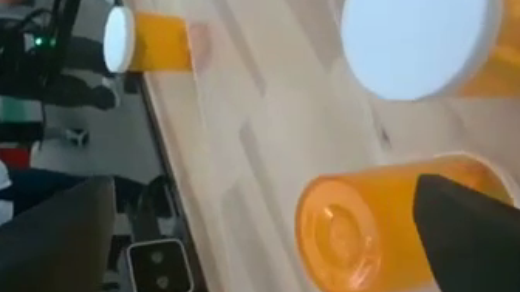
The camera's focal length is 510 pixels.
**How should I move, left or right, to get my gripper in line with the round white cap seen at (420, 11)?**
right

**Tell me how far into the scene the round white cap seen at (420, 11) sits, measured from the camera.**
12.2 centimetres

